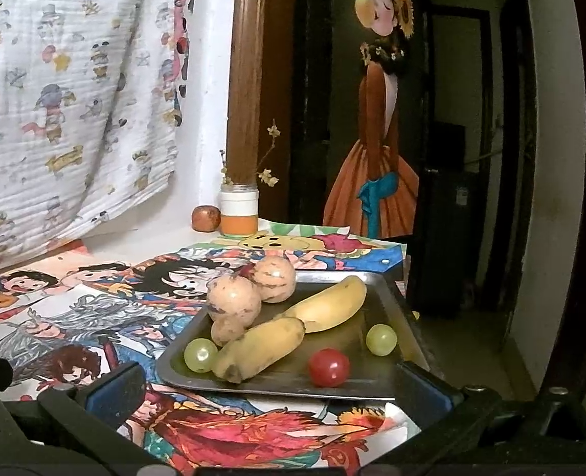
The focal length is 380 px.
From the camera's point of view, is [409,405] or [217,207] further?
[217,207]

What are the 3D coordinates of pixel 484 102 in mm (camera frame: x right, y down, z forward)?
(1335, -963, 2309)

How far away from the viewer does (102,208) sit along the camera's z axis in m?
0.582

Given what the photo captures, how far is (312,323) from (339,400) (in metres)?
0.106

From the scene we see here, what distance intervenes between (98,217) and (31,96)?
0.775ft

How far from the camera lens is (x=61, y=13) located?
416mm

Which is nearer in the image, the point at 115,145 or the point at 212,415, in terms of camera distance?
the point at 212,415

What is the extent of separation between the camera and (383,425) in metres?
0.211

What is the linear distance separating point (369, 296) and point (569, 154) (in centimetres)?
119.1

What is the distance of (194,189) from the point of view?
88.5cm

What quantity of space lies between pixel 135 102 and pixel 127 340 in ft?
1.643

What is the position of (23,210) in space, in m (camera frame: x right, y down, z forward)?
(-0.362, -0.045, 0.424)

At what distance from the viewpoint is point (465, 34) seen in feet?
7.484

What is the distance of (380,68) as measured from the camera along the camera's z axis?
127.5 centimetres

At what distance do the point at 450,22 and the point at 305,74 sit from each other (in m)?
2.043

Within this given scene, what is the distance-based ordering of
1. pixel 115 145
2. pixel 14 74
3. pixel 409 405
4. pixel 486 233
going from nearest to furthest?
1. pixel 409 405
2. pixel 14 74
3. pixel 115 145
4. pixel 486 233

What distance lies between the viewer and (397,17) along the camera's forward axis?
1.323 metres

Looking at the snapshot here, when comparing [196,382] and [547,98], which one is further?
[547,98]

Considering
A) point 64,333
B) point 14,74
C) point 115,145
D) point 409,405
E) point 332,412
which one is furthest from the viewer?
point 115,145

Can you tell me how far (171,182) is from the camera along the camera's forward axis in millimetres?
804

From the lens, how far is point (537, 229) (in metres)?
1.439

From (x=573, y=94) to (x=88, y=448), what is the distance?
5.018 feet

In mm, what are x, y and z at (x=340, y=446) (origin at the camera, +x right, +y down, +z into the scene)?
(29, 118, 194)
